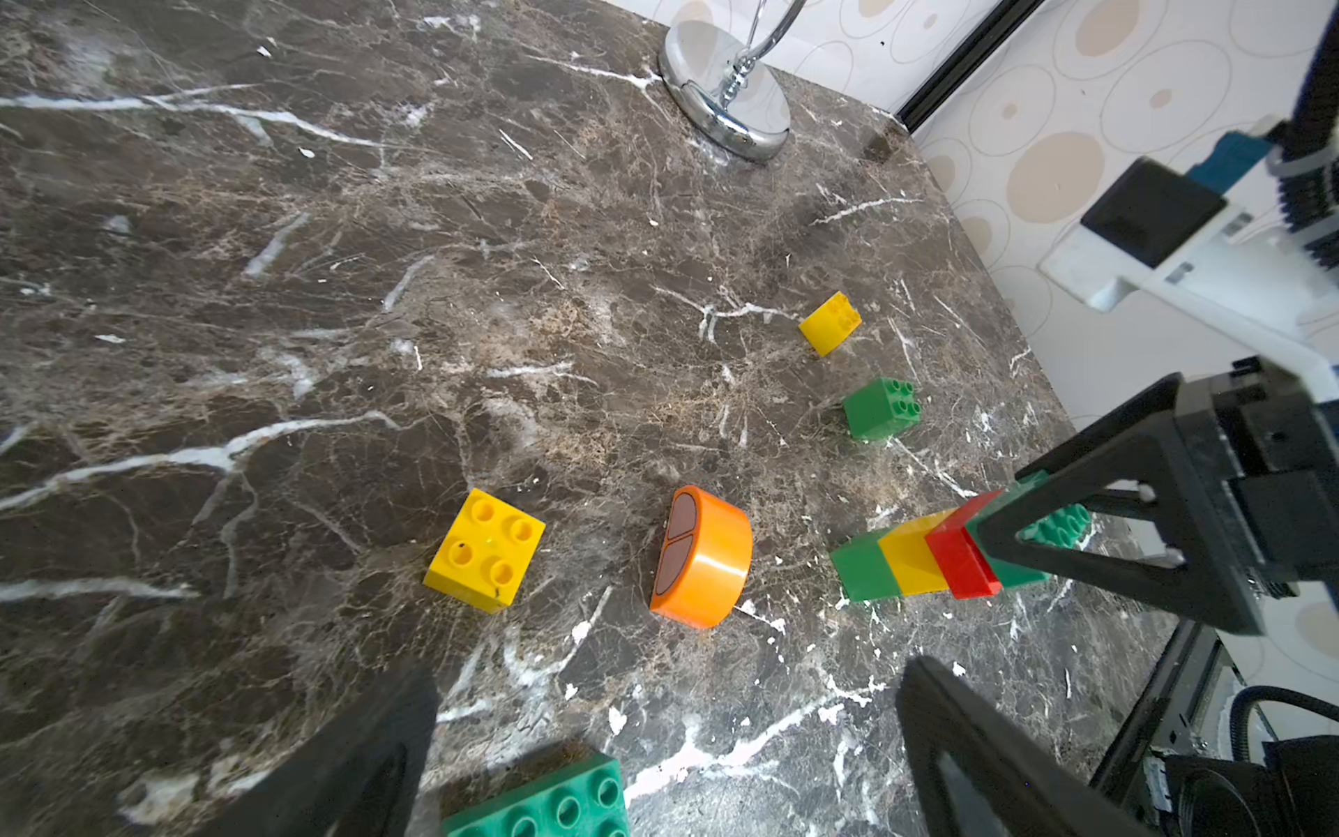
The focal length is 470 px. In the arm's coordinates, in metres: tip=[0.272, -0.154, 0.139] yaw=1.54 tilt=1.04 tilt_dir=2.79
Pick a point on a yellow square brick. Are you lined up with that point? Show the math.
Yellow square brick: at (483, 548)
Going straight down, the gripper lands at: (516, 685)
Offset right in the image ≈ -0.027 m
Offset up in the image ≈ 0.042 m
Image right, in the arm's axes = (cos(yaw), sin(yaw)) = (cos(1.54), sin(1.54)) = (0.031, 1.000)
Image up, in the arm's axes = (-sin(yaw), cos(yaw)) = (-1.000, 0.031)
Move = offset right × image right + offset up × image up = -0.027 × (0.031, 1.000) + 0.042 × (-1.000, 0.031) = (-0.043, -0.026) m
Goal = tip + move = (0.272, -0.154) + (-0.043, -0.026) = (0.229, -0.180) m
Length of the move = √((-0.043)² + (-0.026)²) = 0.050 m
Lined up (within 0.02 m)? 0.050 ≥ 0.02, so no
